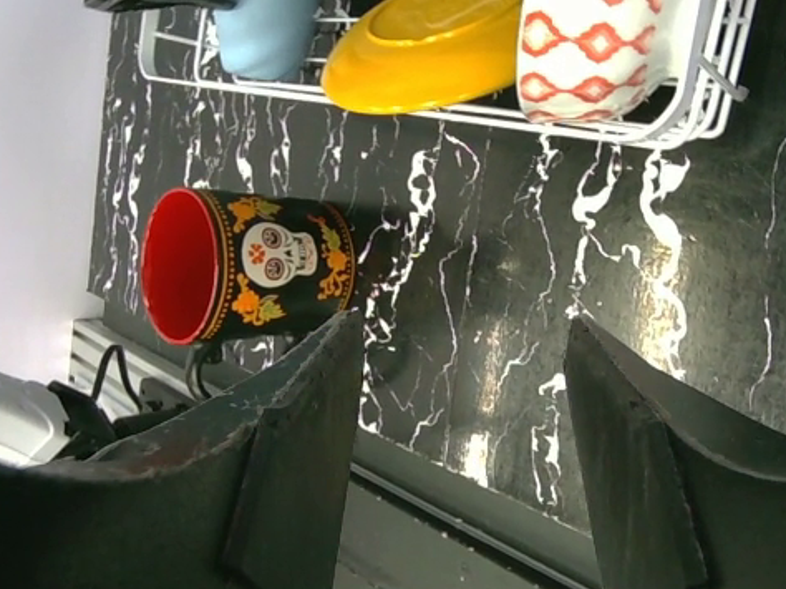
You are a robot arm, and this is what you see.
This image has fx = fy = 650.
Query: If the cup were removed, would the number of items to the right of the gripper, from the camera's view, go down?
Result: no
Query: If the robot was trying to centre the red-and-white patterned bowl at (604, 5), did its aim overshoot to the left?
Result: yes
